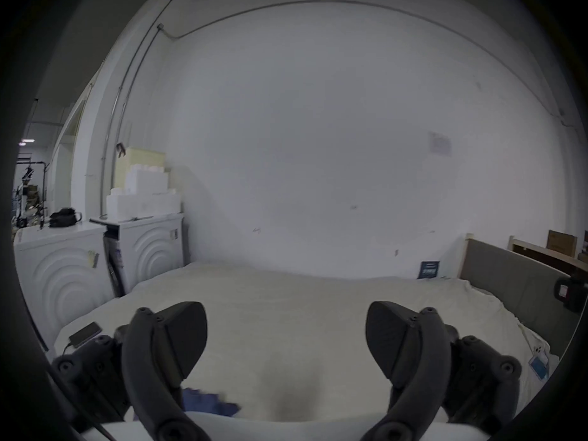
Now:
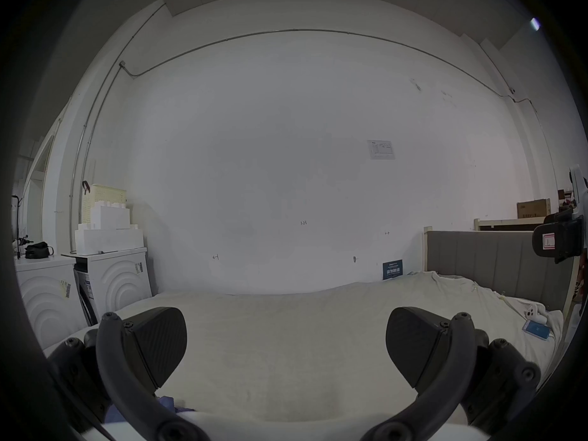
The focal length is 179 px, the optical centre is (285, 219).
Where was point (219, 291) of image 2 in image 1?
[255, 265]
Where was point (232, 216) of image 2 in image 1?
[280, 190]
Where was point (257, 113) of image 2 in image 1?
[314, 84]
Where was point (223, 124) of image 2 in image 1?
[276, 92]
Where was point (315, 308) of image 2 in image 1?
[355, 298]
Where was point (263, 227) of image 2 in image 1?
[311, 206]
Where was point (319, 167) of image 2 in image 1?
[377, 152]
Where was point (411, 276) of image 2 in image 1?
[445, 281]
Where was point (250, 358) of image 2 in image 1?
[294, 347]
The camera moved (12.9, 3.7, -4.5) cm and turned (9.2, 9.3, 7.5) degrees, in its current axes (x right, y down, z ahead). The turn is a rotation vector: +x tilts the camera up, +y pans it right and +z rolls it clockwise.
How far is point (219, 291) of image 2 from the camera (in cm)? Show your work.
Same point in image 1: (255, 265)
Lens distortion: too large to triangulate
Depth by eye ≈ 120.0 cm
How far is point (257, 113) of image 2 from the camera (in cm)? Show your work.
Same point in image 1: (314, 84)
Lens distortion: too large to triangulate
Depth by eye ≈ 124.3 cm
